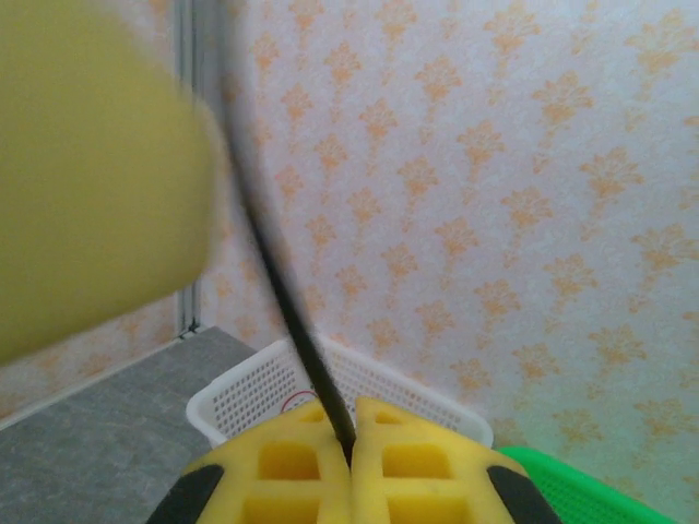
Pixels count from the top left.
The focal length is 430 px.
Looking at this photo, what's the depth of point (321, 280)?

It's roughly 70 centimetres from the lens.

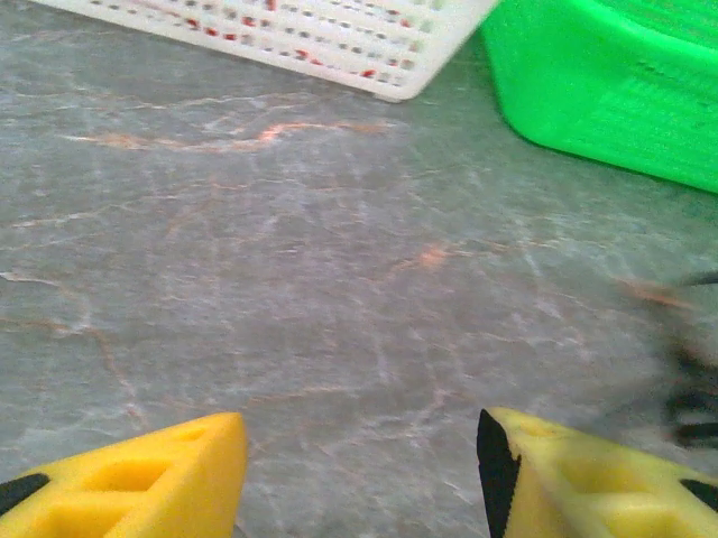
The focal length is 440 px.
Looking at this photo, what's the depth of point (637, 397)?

It's roughly 21 centimetres from the lens.

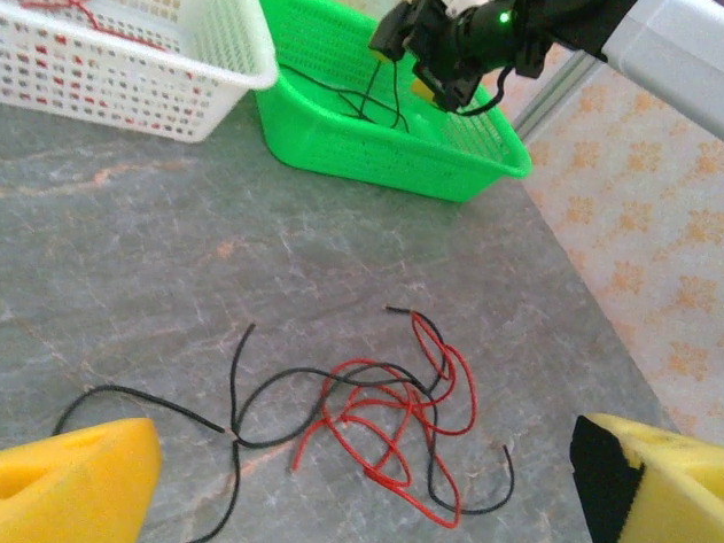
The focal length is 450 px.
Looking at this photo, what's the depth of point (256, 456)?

It's roughly 30 centimetres from the lens.

